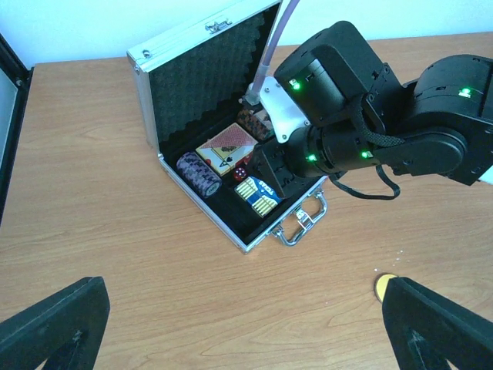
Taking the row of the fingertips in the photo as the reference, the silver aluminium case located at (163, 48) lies above it.
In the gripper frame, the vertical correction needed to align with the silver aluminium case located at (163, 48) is 7.1 cm up.
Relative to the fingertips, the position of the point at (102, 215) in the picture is higher.
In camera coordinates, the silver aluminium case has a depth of 31.1 cm.
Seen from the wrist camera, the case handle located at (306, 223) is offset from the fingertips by 9.6 cm to the right.
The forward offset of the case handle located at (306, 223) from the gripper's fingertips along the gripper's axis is 33.4 cm.
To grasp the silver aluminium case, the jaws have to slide left.
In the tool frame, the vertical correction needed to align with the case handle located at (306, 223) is 17.9 cm down.
